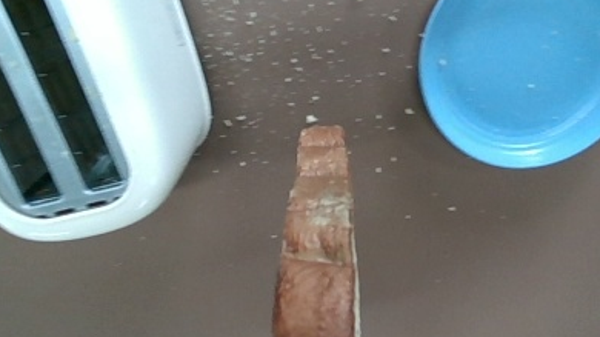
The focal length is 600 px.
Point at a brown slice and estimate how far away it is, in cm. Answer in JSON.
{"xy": [316, 310], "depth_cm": 12.9}
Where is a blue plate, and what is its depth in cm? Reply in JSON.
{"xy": [534, 50], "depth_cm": 51.8}
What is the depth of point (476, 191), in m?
0.577
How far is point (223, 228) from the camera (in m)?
0.575
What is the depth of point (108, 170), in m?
0.384
